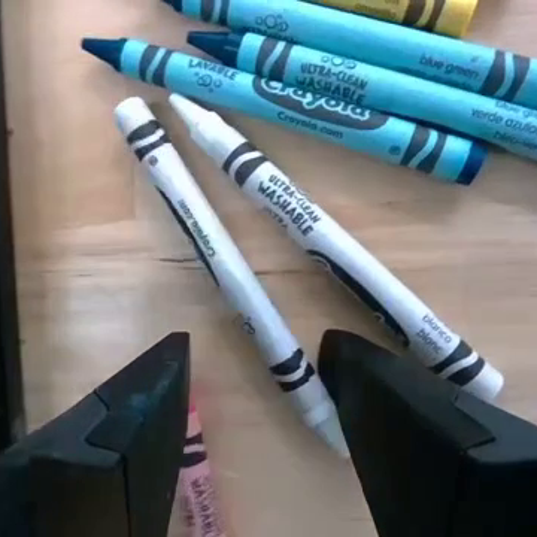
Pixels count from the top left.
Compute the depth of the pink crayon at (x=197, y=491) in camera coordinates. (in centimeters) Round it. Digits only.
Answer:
11
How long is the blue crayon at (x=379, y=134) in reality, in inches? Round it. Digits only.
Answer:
3
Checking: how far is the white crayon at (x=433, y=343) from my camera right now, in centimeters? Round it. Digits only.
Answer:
10
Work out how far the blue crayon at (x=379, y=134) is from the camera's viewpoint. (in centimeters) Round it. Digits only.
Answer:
10
